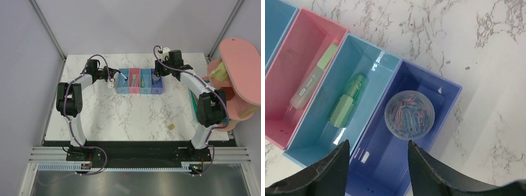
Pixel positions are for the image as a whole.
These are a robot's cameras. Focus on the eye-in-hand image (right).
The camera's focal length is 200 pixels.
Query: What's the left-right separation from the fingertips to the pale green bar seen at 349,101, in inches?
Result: That's 1.7 in to the left.
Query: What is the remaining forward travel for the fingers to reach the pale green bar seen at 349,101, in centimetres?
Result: Looks like 12.4 cm.
